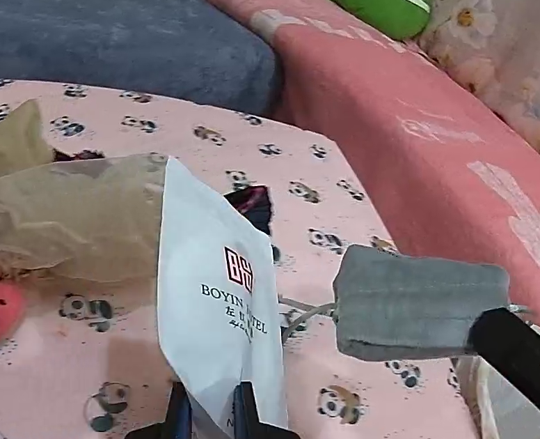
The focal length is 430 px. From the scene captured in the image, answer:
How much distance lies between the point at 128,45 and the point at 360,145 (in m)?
0.397

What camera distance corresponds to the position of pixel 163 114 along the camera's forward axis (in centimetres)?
44.7

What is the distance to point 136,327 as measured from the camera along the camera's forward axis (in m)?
0.255

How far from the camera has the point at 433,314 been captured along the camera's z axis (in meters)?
0.147

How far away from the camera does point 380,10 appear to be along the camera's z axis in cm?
116.0

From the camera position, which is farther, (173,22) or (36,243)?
(173,22)

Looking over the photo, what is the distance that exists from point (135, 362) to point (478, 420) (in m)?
0.290

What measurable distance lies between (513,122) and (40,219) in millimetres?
1235

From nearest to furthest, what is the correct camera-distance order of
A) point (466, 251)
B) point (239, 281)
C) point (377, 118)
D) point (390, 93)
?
point (239, 281) → point (466, 251) → point (377, 118) → point (390, 93)

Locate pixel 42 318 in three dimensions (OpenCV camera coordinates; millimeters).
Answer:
(-139, 58, 230)

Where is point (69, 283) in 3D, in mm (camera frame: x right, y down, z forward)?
(-131, 40, 256)

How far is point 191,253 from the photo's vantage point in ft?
0.450

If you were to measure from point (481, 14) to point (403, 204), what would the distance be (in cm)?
83.3

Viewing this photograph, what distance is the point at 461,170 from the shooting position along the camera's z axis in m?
0.580

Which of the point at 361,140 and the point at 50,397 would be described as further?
the point at 361,140

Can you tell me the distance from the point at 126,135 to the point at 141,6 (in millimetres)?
522

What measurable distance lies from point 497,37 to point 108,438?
1.296 metres

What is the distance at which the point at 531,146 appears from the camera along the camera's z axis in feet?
3.418

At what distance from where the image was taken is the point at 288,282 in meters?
0.340

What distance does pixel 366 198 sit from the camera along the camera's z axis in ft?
1.624

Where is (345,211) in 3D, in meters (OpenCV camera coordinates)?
(0.080, -0.010, 0.452)

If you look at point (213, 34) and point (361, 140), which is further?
point (213, 34)

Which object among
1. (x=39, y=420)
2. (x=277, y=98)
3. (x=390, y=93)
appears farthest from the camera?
(x=277, y=98)
